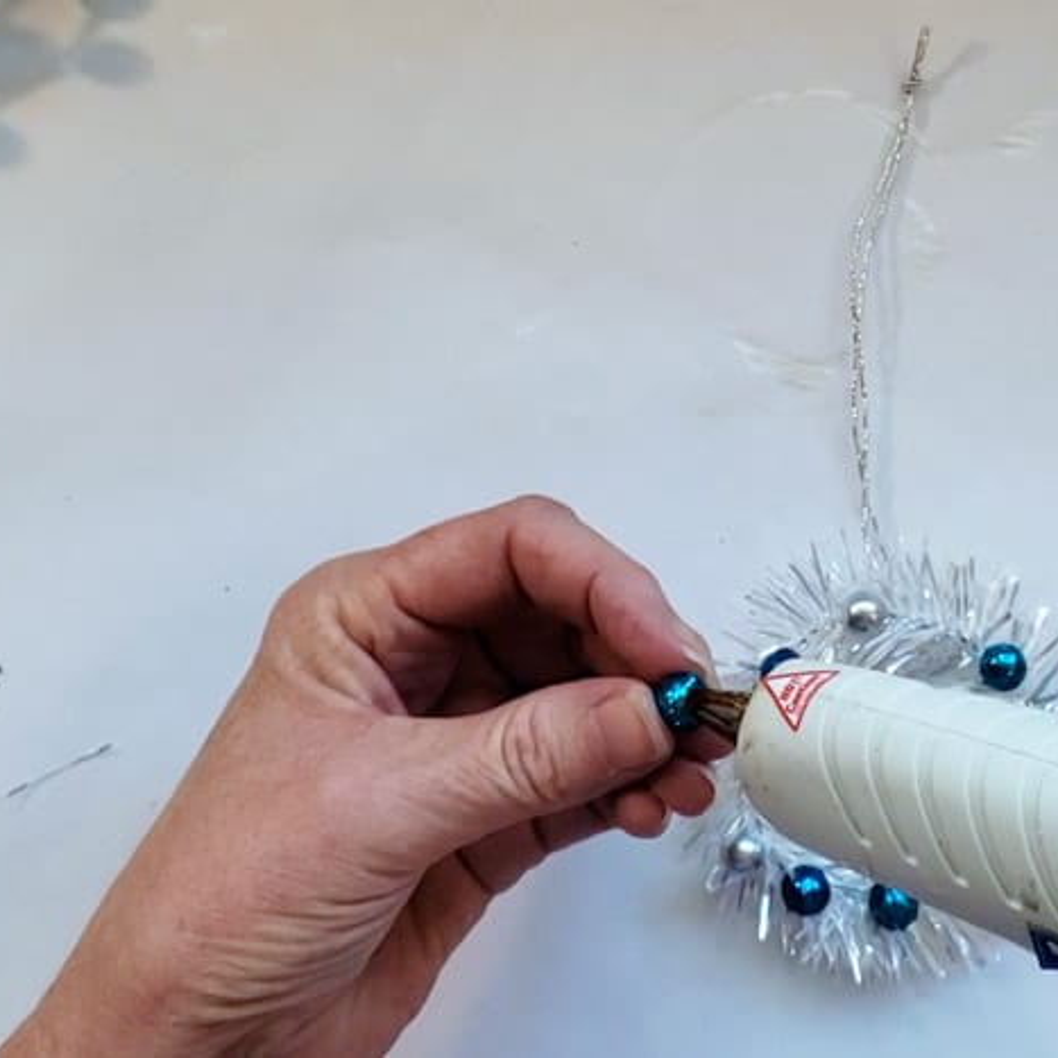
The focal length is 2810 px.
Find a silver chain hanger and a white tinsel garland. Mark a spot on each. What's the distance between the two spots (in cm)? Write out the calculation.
Silver chain hanger: pixel (859, 295), depth: about 70.9 cm
White tinsel garland: pixel (905, 646), depth: about 66.3 cm
Difference across the image: about 8.7 cm
Depth difference = 70.9 - 66.3 = 4.6 cm
Straight-line distance = sqrt(difference across the image^2 + depth difference^2) = sqrt(8.7^2 + 4.6^2) = 9.8 cm
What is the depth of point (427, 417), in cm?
70.9
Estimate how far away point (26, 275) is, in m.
0.721
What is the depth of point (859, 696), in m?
0.536
